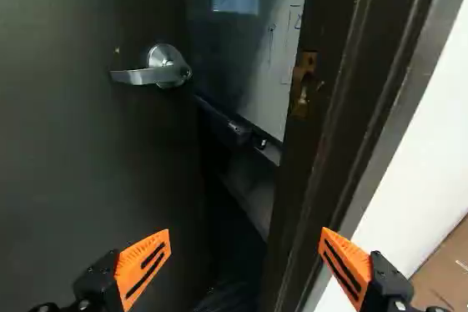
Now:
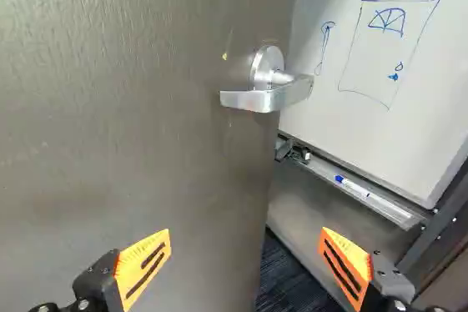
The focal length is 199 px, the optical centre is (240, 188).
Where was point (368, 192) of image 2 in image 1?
hidden
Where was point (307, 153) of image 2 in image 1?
[263, 140]
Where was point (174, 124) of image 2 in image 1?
[78, 91]
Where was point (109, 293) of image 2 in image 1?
on the gripper
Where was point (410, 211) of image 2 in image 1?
hidden
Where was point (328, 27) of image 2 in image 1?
[271, 30]
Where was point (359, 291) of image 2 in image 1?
on the gripper
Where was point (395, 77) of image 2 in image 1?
hidden
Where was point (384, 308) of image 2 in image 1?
on the gripper
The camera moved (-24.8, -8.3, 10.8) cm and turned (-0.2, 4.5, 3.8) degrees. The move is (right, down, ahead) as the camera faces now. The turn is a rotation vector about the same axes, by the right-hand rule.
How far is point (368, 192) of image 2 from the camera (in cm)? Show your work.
Same point in image 1: hidden, so can't triangulate
Estimated depth ≈ 61.7 cm
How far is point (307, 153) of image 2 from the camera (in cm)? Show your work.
Same point in image 1: (263, 140)
Lens distortion: small
With the camera's turn undone = (263, 140) rotated by (0.2, -4.5, -3.8) degrees = (244, 139)
Shift in x = 244 - 307 = -63 px
Pixels from centre = 244 - 240 = 4 px
Depth = (focal length · move right - pixels from centre · move ahead) / shift = (199 · (-24.8) - 4 · 10.8) / (-63) = (-4935.2 - 43.2) / (-63) = -4978.4 / (-63) = 79.0 cm
